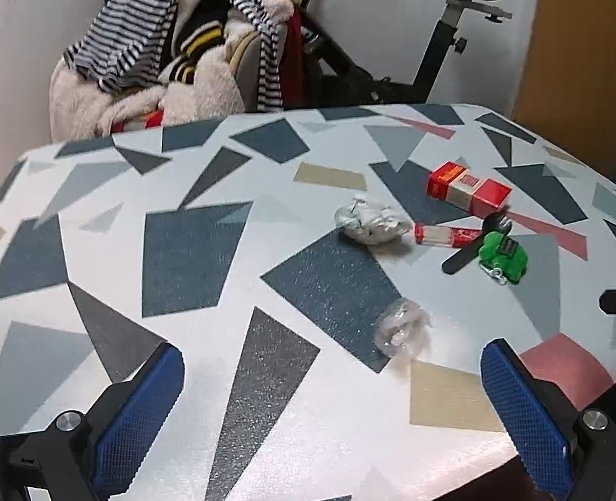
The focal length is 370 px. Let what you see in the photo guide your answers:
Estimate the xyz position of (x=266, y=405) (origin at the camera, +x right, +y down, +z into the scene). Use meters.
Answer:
(-0.027, 0.099, 0.221)

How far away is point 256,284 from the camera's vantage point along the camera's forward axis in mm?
300

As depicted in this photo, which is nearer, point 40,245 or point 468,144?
point 40,245

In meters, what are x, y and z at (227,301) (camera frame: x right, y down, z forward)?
(-0.064, 0.040, 0.286)

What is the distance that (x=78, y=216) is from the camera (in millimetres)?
368

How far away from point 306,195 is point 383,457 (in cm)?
28.3

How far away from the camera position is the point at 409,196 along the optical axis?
1.322ft

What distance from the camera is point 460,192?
376 mm

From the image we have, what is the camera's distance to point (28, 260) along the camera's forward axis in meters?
0.31

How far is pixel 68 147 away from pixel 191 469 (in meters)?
0.55

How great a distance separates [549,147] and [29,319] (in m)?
0.79

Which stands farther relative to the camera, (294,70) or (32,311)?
(294,70)

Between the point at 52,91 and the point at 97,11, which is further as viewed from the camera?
the point at 97,11

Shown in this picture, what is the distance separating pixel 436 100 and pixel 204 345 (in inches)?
52.68

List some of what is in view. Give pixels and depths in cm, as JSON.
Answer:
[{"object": "table", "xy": [272, 437], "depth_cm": 20.4}]

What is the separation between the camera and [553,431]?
6.3 cm

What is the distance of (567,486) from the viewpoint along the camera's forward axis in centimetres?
5.2

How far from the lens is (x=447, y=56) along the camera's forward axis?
1.16 m
